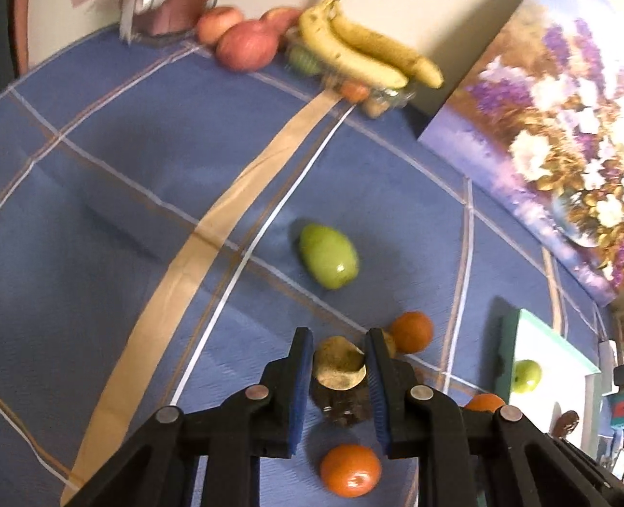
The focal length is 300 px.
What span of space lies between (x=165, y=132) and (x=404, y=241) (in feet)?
0.834

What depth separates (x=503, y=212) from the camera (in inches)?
15.21

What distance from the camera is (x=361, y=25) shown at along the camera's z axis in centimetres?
31.3

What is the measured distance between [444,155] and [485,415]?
0.392 m

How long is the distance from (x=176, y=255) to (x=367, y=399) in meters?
0.162

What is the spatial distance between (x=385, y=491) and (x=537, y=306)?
0.316 metres

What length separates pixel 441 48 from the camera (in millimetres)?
334

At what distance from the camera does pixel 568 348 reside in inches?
11.01

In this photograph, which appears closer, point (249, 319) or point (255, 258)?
point (249, 319)

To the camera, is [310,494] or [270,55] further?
[270,55]

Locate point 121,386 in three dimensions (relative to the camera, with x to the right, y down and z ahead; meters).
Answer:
(-0.122, 0.082, 0.145)

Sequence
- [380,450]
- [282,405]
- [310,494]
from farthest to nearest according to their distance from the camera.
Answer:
[380,450], [310,494], [282,405]

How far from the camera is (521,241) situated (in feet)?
1.215

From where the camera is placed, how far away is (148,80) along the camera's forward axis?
262 millimetres

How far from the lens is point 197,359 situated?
0.172 m

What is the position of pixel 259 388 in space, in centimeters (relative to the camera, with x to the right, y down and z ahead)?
(-1.5, 3.8, 7.7)

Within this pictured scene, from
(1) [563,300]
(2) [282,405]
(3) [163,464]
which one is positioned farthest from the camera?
(1) [563,300]

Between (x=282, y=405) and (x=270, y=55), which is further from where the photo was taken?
(x=270, y=55)

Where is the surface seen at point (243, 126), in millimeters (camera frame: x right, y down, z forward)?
(-71, -127, 274)

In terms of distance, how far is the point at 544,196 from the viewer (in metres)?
0.352

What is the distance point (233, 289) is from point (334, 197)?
129 mm

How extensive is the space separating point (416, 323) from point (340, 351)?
11.3cm

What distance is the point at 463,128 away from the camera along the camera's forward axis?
0.344 m
